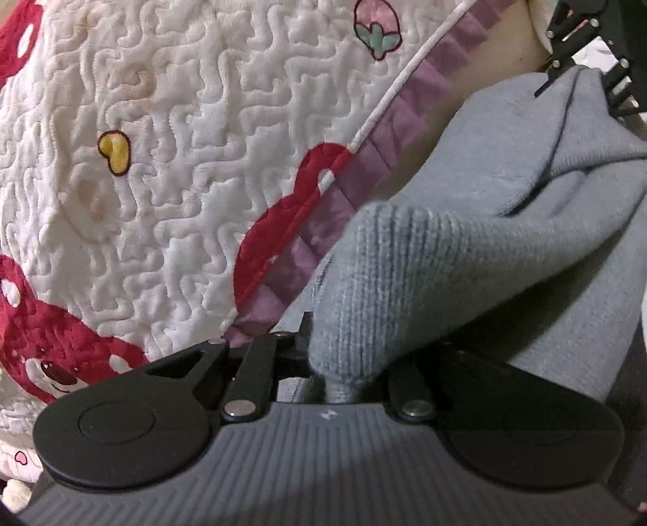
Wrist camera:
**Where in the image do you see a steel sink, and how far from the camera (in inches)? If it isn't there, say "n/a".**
n/a

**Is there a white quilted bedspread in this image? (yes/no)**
yes

